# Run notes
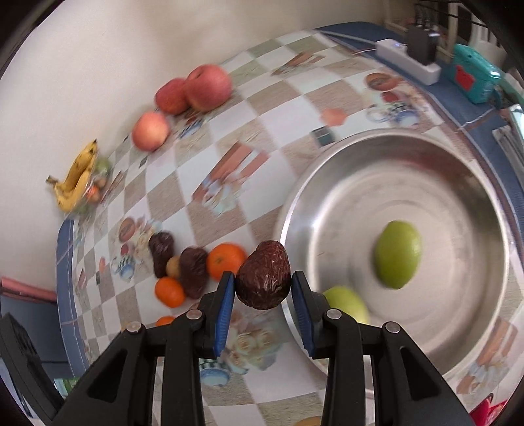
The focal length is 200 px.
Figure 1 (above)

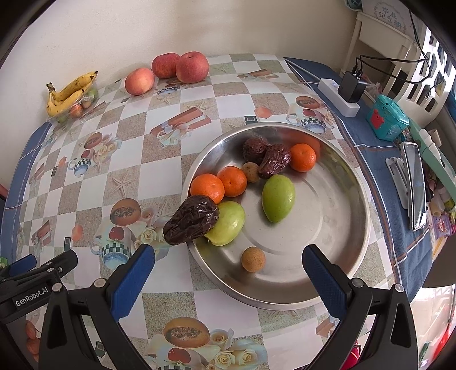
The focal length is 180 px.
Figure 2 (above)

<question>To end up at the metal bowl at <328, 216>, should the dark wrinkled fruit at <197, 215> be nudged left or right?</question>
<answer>Right.</answer>
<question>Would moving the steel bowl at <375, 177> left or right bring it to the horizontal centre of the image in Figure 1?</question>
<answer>Left.</answer>
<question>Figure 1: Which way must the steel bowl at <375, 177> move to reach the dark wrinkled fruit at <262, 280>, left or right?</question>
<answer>Left.</answer>
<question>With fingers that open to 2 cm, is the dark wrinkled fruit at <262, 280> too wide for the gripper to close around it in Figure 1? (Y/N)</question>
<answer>Y.</answer>
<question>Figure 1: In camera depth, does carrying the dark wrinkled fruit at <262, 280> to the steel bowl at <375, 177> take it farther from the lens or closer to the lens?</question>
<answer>Farther.</answer>
